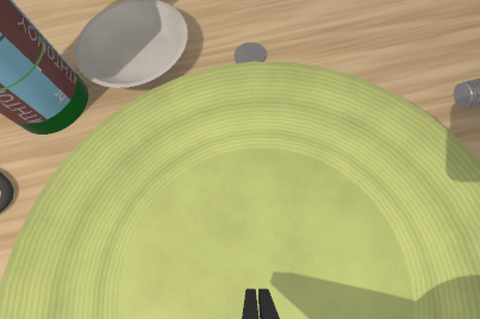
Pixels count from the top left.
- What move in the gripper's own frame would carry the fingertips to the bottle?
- left by 12.6 cm, up by 11.2 cm, forward by 3.6 cm
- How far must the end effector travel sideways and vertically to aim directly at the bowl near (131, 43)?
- left by 8.9 cm, up by 12.9 cm
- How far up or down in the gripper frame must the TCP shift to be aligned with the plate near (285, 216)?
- up by 2.3 cm
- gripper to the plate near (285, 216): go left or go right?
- right
